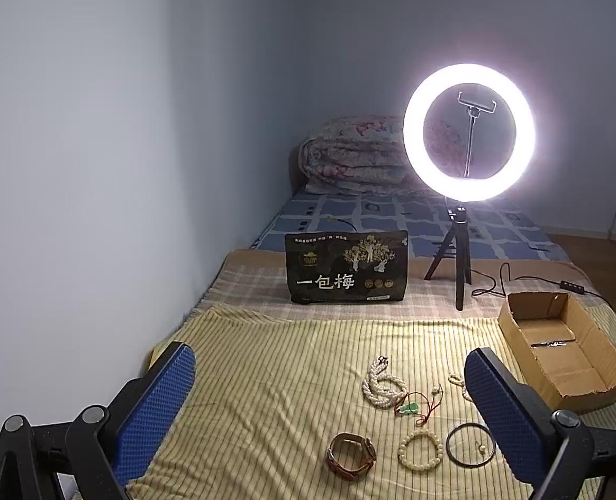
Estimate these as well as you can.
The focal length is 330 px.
the surface at [328, 62] compared to the surface at [439, 319], nearer: the surface at [439, 319]
the surface at [236, 62] vs the surface at [133, 238] nearer: the surface at [133, 238]
estimated depth of the surface at [235, 369]: 19.0 inches
